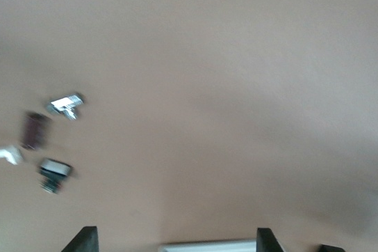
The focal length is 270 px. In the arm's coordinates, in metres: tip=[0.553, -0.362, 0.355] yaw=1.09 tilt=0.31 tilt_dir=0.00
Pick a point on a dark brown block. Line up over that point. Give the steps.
Dark brown block: pixel (34, 130)
Where the gripper would land: (159, 106)
Gap right in the picture ≈ -0.220 m
Gap up in the picture ≈ -0.027 m
Picture right, in the arm's axes = (cos(yaw), sin(yaw)) = (cos(1.09), sin(1.09)) = (0.462, 0.887)
Picture up, in the arm's axes = (-sin(yaw), cos(yaw)) = (-0.887, 0.462)
Move = gap right × picture right + gap up × picture up = -0.220 × (0.462, 0.887) + (-0.027) × (-0.887, 0.462) = (-0.078, -0.208) m
Target = tip + move = (0.553, -0.362) + (-0.078, -0.208) = (0.475, -0.570) m
Length of the move = √((-0.078)² + (-0.208)²) = 0.222 m
Lined up before the move (within 0.02 m)? 0.222 ≥ 0.02, so no
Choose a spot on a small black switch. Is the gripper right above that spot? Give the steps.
Small black switch: pixel (54, 172)
Where the gripper would land: (159, 106)
Gap right in the picture ≈ -0.200 m
Gap up in the picture ≈ -0.109 m
Picture right, in the arm's axes = (cos(yaw), sin(yaw)) = (cos(1.09), sin(1.09)) = (0.462, 0.887)
Picture up, in the arm's axes = (-sin(yaw), cos(yaw)) = (-0.887, 0.462)
Move = gap right × picture right + gap up × picture up = -0.200 × (0.462, 0.887) + (-0.109) × (-0.887, 0.462) = (0.004, -0.228) m
Target = tip + move = (0.553, -0.362) + (0.004, -0.228) = (0.557, -0.590) m
Length of the move = √(0.004² + (-0.228)²) = 0.228 m
Lined up (within 0.02 m)? 0.228 ≥ 0.02, so no
